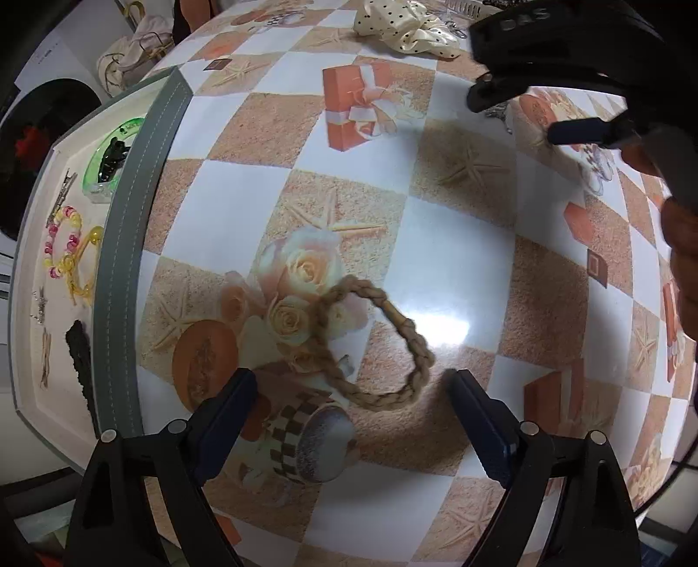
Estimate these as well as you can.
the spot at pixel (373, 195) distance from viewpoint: 13 cm
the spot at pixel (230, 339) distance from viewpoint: 12 cm
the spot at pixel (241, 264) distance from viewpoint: 13 cm
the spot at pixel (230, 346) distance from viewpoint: 12 cm
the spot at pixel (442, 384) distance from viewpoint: 12 cm
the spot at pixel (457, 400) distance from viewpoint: 10 cm
